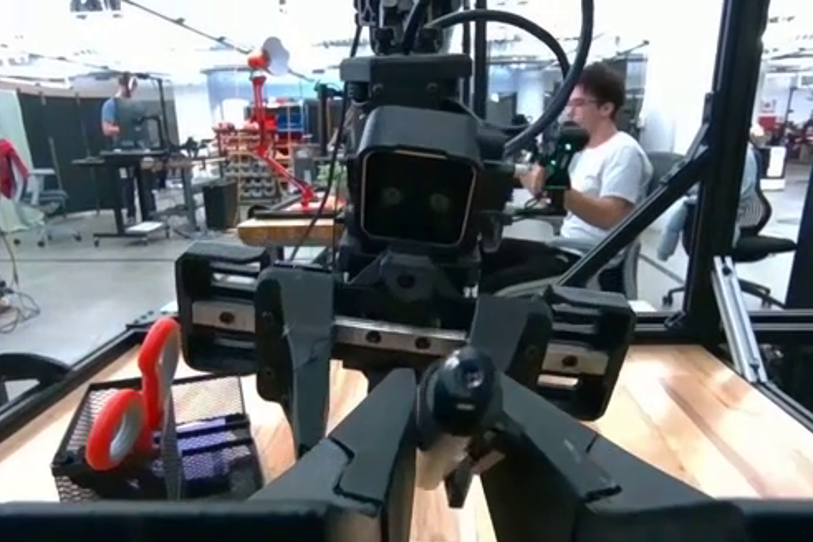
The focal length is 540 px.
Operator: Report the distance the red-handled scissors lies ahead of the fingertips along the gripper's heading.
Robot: about 5.1in
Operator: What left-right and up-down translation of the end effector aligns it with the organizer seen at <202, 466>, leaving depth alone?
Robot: left: 6.5in and down: 8.0in
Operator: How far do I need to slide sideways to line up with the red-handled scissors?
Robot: left: 5.7in
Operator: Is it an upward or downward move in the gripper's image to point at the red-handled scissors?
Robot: down
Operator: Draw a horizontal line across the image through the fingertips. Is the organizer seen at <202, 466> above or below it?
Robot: below
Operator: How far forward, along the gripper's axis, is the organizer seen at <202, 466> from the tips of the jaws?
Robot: about 9.7in
